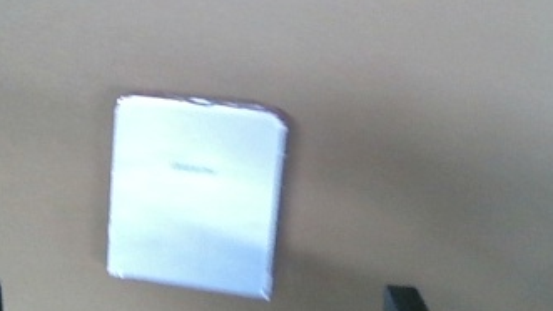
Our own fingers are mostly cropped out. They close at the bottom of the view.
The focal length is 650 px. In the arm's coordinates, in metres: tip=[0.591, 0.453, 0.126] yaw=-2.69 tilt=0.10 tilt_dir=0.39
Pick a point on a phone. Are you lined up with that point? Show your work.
Phone: at (197, 163)
Going straight down, the gripper lands at: (242, 174)
Gap right in the picture ≈ -0.019 m
Gap up in the picture ≈ 0.005 m
Picture right, in the arm's axes = (cos(yaw), sin(yaw)) = (cos(-2.69), sin(-2.69)) = (-0.900, -0.436)
Picture up, in the arm's axes = (-sin(yaw), cos(yaw)) = (0.436, -0.900)
Move = gap right × picture right + gap up × picture up = -0.019 × (-0.900, -0.436) + 0.005 × (0.436, -0.900) = (0.019, 0.004) m
New position = tip + move = (0.591, 0.453) + (0.019, 0.004) = (0.610, 0.457) m
Distance to move = √(0.019² + 0.004²) = 0.019 m
Lined up (within 0.02 m)? 0.019 < 0.02, so yes
